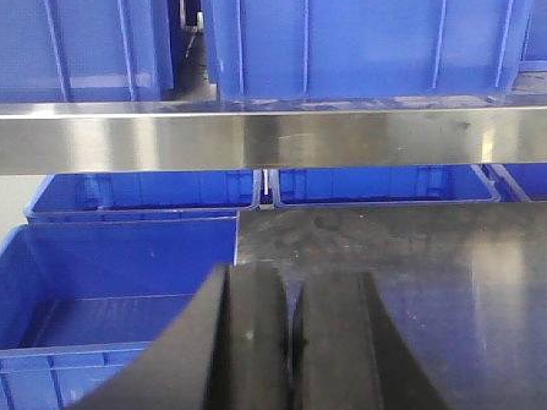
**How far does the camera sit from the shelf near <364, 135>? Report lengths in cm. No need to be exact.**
Around 57cm

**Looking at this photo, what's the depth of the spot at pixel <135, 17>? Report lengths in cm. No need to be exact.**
Around 57cm

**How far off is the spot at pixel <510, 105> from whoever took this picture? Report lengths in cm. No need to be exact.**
Around 57cm

